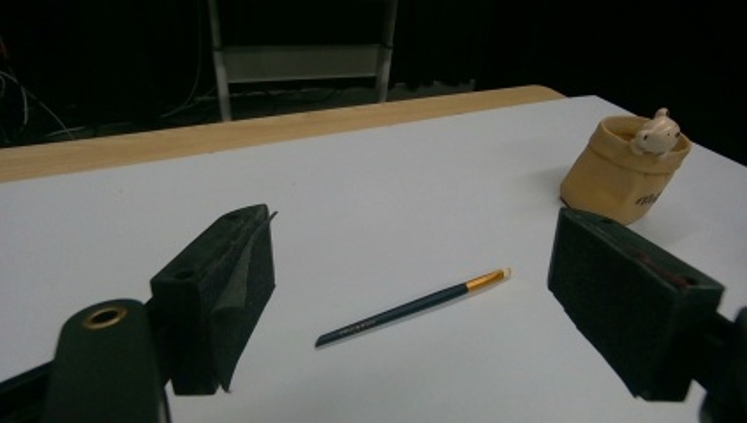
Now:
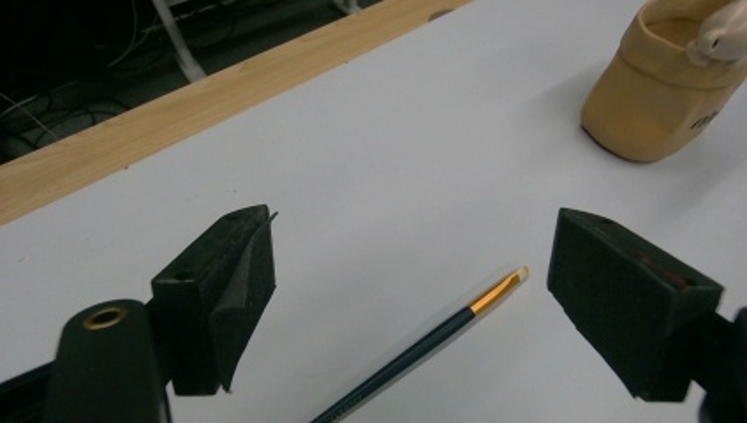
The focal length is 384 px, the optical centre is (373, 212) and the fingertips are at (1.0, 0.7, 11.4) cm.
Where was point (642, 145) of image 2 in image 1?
[602, 211]
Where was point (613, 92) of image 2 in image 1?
[583, 170]
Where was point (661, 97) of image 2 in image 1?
[613, 175]
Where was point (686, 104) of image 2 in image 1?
[630, 182]
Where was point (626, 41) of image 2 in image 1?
[593, 137]
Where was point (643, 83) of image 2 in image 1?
[602, 164]
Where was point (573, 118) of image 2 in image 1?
[555, 191]
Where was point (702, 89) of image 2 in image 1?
[641, 172]
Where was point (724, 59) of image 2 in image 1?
[654, 151]
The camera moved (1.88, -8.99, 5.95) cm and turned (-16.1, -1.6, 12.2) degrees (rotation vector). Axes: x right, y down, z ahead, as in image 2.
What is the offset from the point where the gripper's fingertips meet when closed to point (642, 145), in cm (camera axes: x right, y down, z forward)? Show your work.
Match in image 1: (602, 211)
Lens distortion: small
With the camera's turn undone = (602, 211) rotated by (16.1, 1.6, -12.2) degrees = (614, 45)
Disparity in y = 45 - 145 = -100 px
Pixels from centre = 45 - 212 = -167 px
Depth = (focal length * move down - pixels from centre * move ahead) / disparity = (384 * (-8.99) - (-167) * 5.95) / (-100) = (-3452.16 - (-993.65)) / (-100) = -2458.51 / (-100) = 24.6 cm
Right of the camera ≈ 17.4 cm
Down from the camera ≈ -4.3 cm
From the fingertips = (right, down, depth) - fingertips = (17.4, -4.3, 24.6) - (1.0, 0.7, 11.4) = (16.4, -5.0, 13.2) cm
Would the fingertips close on that exact spot? no
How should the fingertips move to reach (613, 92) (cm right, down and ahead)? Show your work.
Match in image 1: (583, 170)
Lens distortion: small
With the camera's turn undone = (583, 170) rotated by (16.1, 1.6, -12.2) degrees = (590, 2)
Disparity in y = 2 - 92 = -90 px
Pixels from centre = 2 - 212 = -210 px
Depth = (focal length * move down - pixels from centre * move ahead) / disparity = (384 * (-8.99) - (-210) * 5.95) / (-90) = (-3452.16 - (-1249.5)) / (-90) = -2202.66 / (-90) = 24.5 cm
Right of the camera ≈ 15.5 cm
Down from the camera ≈ -7.7 cm
From the fingertips = (right, down, depth) - fingertips = (15.5, -7.7, 24.5) - (1.0, 0.7, 11.4) = (14.5, -8.4, 13.1) cm
Would the fingertips close on that exact spot? no
